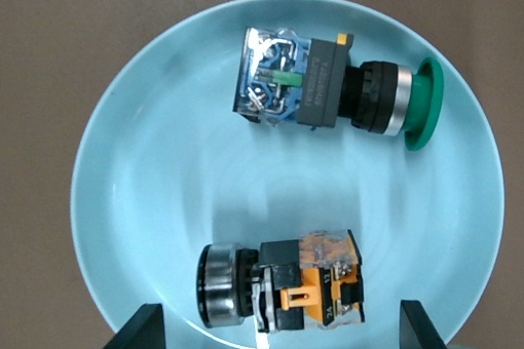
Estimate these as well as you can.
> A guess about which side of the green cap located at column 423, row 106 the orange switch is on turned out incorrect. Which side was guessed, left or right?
Right.
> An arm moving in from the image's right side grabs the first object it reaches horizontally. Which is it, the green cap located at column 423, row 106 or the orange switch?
The green cap.
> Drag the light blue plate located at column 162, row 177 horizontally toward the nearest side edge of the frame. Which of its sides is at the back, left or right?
Right.
